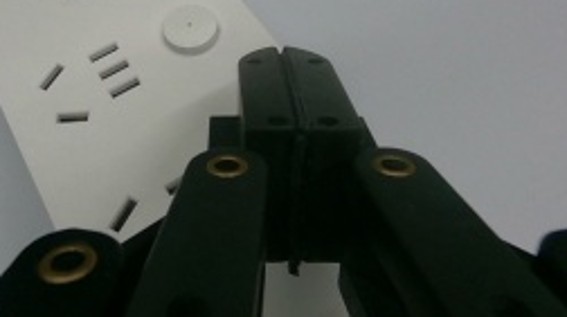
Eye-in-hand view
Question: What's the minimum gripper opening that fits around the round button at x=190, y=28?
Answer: 1.4cm

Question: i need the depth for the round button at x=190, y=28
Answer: 12.6cm

